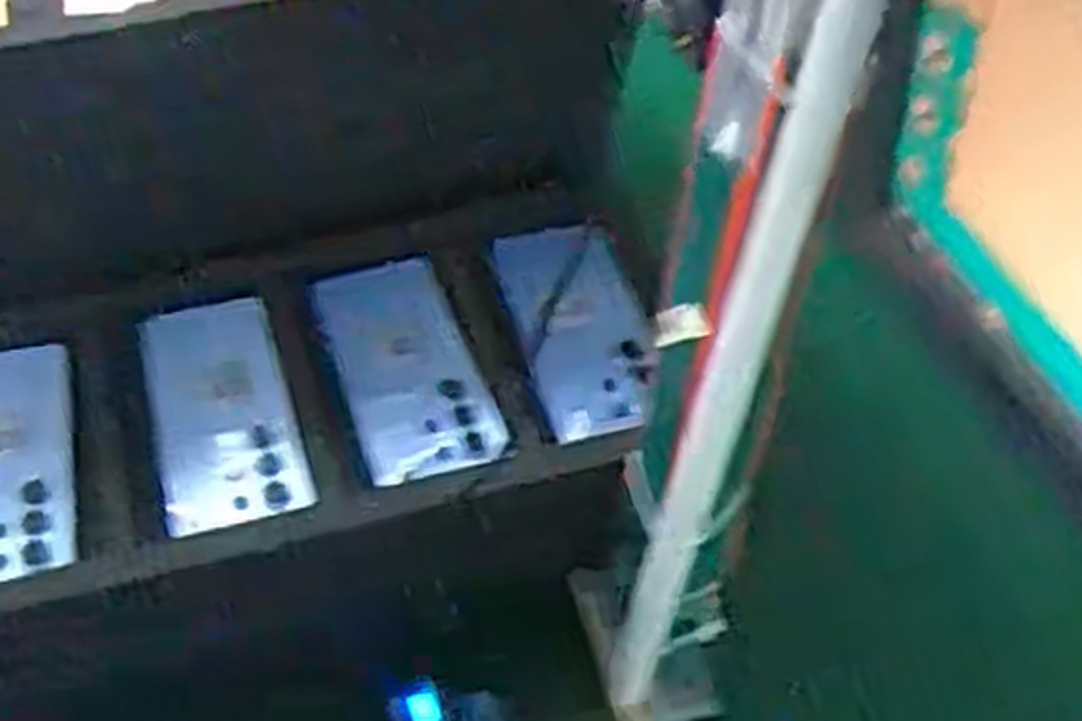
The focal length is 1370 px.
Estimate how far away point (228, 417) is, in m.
0.82
